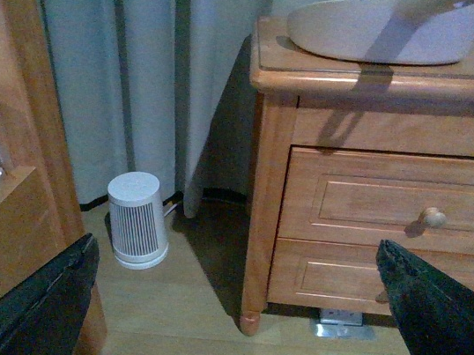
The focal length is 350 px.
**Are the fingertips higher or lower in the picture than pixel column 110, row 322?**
higher

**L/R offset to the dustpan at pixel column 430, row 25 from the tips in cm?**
22.4 centimetres right

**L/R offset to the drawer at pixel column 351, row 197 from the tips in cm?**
18.1 centimetres right

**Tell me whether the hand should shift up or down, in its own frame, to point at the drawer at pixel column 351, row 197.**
down

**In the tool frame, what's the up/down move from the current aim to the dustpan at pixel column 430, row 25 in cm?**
2.3 centimetres up

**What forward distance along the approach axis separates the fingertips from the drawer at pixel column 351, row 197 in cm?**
30.1 centimetres

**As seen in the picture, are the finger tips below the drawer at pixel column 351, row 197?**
yes

